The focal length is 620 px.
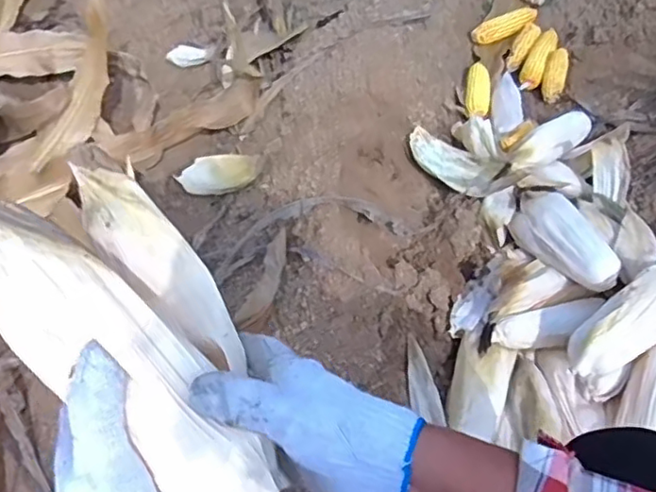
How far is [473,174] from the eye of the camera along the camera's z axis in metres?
1.100

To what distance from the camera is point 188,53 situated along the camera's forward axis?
1.358 metres

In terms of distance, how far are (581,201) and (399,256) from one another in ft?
1.033

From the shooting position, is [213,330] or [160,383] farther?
[213,330]

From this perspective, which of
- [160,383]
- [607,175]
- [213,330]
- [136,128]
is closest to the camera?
[160,383]

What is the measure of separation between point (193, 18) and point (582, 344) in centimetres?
112.8

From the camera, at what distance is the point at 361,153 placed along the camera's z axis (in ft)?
3.481

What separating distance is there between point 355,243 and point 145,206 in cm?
51.9

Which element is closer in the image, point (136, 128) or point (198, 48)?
point (136, 128)

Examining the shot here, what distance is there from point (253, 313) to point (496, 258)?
0.397m

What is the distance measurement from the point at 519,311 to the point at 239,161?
54.9 cm

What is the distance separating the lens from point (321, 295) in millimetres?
865

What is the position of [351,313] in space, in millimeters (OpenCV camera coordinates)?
(34, 92, 851)

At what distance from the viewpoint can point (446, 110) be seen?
1.191 m

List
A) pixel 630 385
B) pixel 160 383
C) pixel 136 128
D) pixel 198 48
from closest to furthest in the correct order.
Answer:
pixel 160 383 < pixel 630 385 < pixel 136 128 < pixel 198 48

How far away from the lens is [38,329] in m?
0.342

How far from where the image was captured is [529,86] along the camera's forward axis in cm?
127.7

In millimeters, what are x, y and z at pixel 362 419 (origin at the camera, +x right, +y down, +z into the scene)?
(19, 94, 333)

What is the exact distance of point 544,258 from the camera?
0.941 metres

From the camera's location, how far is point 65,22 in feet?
4.464

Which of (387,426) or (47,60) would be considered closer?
(387,426)

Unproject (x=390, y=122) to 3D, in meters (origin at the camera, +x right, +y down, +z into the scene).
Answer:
(0.112, -0.219, 1.101)

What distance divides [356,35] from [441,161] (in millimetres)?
321
